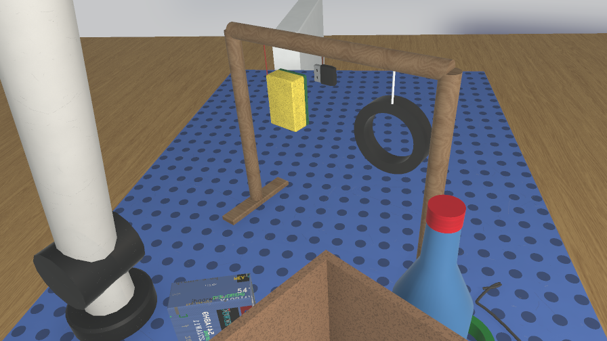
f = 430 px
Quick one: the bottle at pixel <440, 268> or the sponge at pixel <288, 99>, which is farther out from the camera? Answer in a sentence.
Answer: Of the sponge at pixel <288, 99> and the bottle at pixel <440, 268>, the one farther from the camera is the sponge.
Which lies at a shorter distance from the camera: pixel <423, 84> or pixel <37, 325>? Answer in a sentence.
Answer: Between pixel <423, 84> and pixel <37, 325>, the one more in the foreground is pixel <37, 325>.
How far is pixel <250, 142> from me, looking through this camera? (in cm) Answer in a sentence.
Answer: Pixel <250, 142> lies at roughly 77.9 centimetres from the camera.
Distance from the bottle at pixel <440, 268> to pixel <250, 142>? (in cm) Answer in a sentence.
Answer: The straight-line distance between pixel <250, 142> and the bottle at pixel <440, 268> is 48.0 centimetres.
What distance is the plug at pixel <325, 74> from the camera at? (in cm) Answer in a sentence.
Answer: In camera coordinates, the plug at pixel <325, 74> has a depth of 59.2 centimetres.
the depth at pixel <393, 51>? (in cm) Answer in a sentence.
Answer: The depth of pixel <393, 51> is 51.3 centimetres.
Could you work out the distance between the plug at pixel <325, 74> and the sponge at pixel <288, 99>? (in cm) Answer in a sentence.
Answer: In the real scene, the plug at pixel <325, 74> and the sponge at pixel <288, 99> are separated by 9.4 centimetres, point to point.
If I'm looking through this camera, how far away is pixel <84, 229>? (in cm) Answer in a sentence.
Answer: From the look of it, pixel <84, 229> is 51.1 centimetres from the camera.
